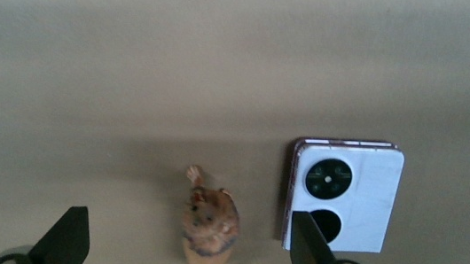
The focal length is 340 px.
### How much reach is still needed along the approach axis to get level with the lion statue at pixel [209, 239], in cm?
~1.3 cm

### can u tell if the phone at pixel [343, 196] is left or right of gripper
right

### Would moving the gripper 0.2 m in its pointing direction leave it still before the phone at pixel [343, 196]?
nope

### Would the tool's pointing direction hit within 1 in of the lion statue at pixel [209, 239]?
yep

